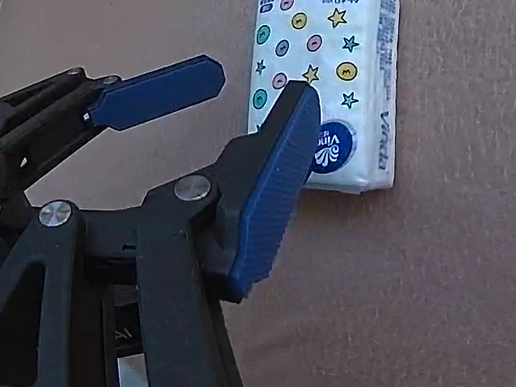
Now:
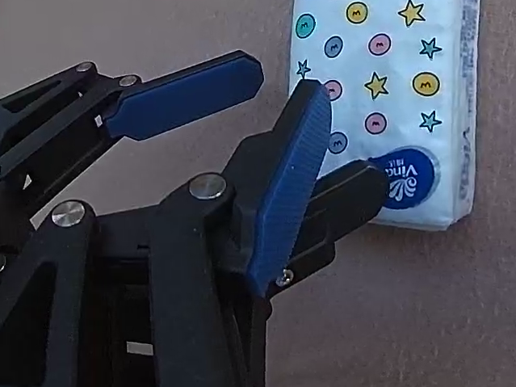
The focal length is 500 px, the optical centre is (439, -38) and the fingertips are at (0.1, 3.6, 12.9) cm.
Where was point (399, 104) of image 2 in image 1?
[326, 87]
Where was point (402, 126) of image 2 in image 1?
[328, 104]
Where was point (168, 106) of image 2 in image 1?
[144, 100]
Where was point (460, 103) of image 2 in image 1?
[377, 90]
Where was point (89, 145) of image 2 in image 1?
[76, 133]
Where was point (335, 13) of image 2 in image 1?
[284, 22]
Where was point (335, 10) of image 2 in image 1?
[284, 20]
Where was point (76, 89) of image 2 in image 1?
[65, 88]
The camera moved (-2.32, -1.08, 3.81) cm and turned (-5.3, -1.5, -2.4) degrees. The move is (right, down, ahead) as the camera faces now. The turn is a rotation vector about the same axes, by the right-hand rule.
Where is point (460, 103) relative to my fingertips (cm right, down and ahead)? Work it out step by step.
Same point in image 1: (377, 90)
Lens distortion: small
Corrected for the turn = (377, 90) rotated by (5.3, 1.5, 2.4) degrees = (387, 39)
Disparity in x = 387 - 460 = -73 px
Pixels from centre = 387 - 439 = -52 px
Depth = (focal length * move right - pixels from centre * move ahead) / disparity = (500 * (-2.32) - (-52) * 3.81) / (-73) = (-1160 - (-198.12)) / (-73) = -961.88 / (-73) = 13.2 cm
Right of the camera = (x - centre x) * depth / focal length = (460 - 439) * 13.2 / 500 = 0.6 cm
Down from the camera = (y - centre y) * depth / focal length = (103 - (-38)) * 13.2 / 500 = 3.7 cm
From the fingertips = (right, down, depth) - fingertips = (0.6, 3.7, 13.2) - (0.1, 3.6, 12.9) = (0.5, 0.1, 0.3) cm
Between the fingers? yes
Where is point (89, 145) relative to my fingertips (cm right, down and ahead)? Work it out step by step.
Same point in image 1: (76, 133)
Lens distortion: large, but it mostly cancels out here
Corrected for the turn = (76, 133) rotated by (5.3, 1.5, 2.4) degrees = (99, 66)
Disparity in y = 66 - 145 = -79 px
Pixels from centre = 66 - (-38) = 104 px
Depth = (focal length * move down - pixels from centre * move ahead) / disparity = (500 * (-1.08) - 104 * 3.81) / (-79) = (-540 - 396.24) / (-79) = -936.24 / (-79) = 11.9 cm
Right of the camera ~ -10.8 cm
Down from the camera ~ 5.6 cm
From the fingertips = (right, down, depth) - fingertips = (-10.8, 5.6, 11.9) - (0.1, 3.6, 12.9) = (-10.9, 2.0, -1.0) cm
Between the fingers? no
